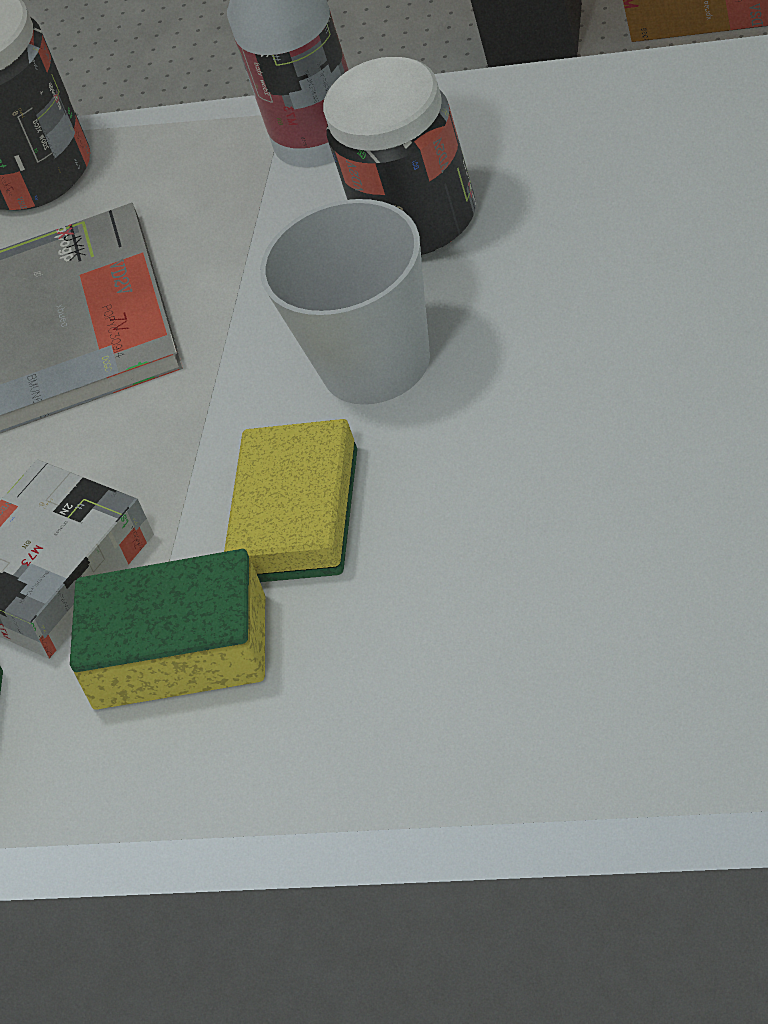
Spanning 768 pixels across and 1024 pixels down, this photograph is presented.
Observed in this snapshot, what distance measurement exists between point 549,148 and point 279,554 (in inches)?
13.24

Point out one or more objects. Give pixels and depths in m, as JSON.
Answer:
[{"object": "jar", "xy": [400, 146], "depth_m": 1.466}, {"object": "box", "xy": [59, 549], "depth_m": 1.396}]

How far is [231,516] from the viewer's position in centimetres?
139.2

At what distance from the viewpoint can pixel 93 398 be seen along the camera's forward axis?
151.0 cm

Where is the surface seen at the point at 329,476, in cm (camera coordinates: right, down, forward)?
(-2.8, -1.8, 139.4)

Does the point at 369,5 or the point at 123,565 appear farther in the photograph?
the point at 369,5

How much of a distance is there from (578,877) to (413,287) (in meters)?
0.644

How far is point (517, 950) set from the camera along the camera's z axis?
842 mm

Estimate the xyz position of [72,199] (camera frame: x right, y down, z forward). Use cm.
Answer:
(-19.0, -19.0, 163.2)

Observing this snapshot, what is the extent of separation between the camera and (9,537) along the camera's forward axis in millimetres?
1410

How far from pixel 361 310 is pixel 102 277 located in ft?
0.751

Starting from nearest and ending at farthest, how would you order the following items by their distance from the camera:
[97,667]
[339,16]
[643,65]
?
[97,667] < [643,65] < [339,16]

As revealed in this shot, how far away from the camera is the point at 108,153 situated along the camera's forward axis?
5.425 feet

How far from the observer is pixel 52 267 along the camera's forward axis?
5.163 feet

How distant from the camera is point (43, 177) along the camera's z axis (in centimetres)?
161.4

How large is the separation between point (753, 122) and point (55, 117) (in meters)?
0.413

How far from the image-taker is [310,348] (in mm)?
1428

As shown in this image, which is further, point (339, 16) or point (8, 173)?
point (339, 16)
